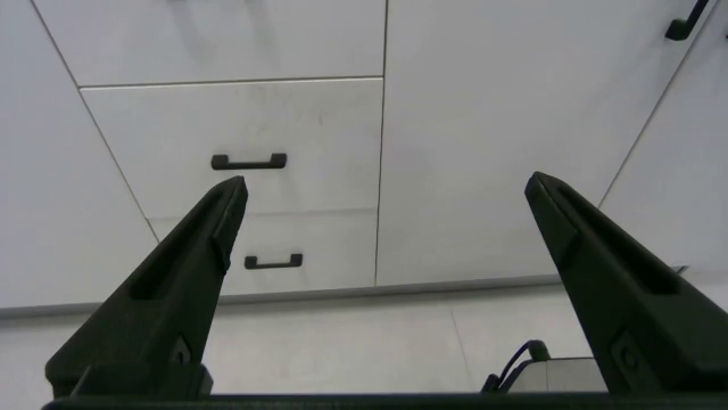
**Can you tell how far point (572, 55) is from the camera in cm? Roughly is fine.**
Its depth is about 47 cm.

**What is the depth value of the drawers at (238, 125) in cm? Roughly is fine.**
Somewhere near 49 cm.

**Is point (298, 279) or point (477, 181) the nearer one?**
Point (477, 181) is closest.

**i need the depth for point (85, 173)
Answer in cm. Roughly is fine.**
Approximately 53 cm.

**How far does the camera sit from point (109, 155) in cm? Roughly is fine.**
That's 51 cm.

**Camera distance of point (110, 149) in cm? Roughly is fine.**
About 50 cm.

